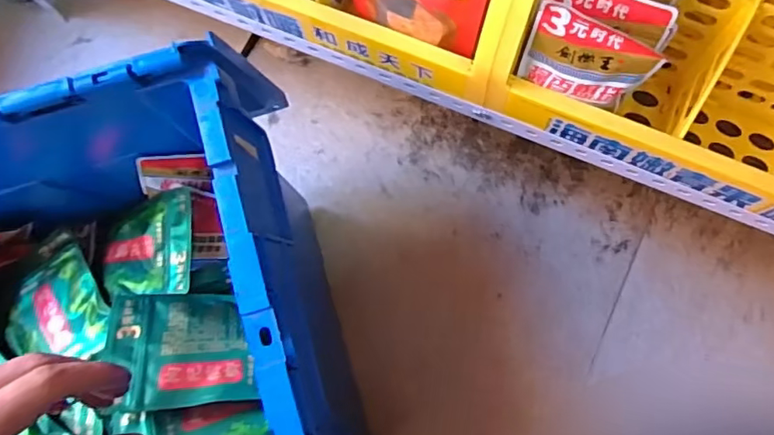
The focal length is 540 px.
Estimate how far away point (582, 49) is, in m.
0.417
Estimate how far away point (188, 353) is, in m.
0.428
